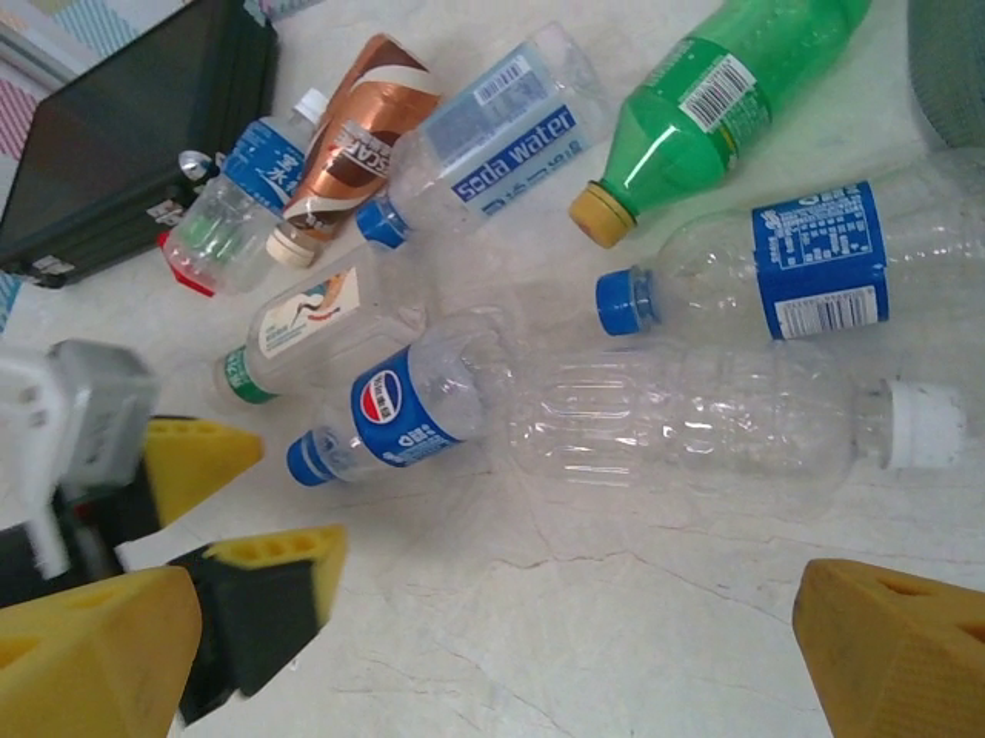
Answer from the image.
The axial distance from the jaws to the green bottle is 22 centimetres.
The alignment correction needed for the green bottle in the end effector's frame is 10 centimetres right and 6 centimetres up.
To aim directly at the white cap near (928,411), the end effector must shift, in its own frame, down.
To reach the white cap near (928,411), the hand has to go right.
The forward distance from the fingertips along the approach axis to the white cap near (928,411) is 13 centimetres.
